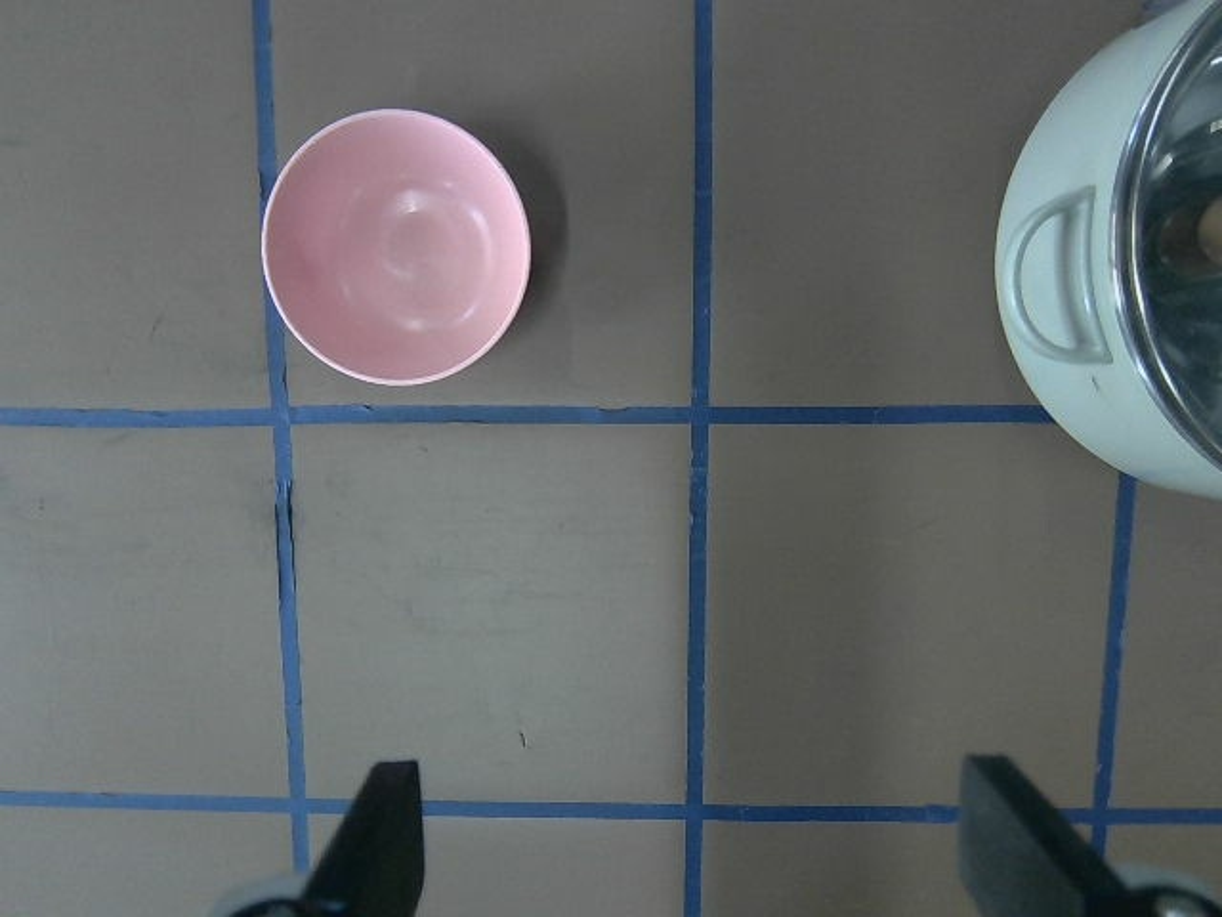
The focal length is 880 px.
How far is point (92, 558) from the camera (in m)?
0.52
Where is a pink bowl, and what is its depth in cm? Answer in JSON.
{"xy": [396, 234], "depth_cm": 48.2}
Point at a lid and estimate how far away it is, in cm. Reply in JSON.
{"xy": [1152, 172], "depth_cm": 35.2}
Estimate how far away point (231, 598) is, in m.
0.52
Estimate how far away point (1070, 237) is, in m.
0.38
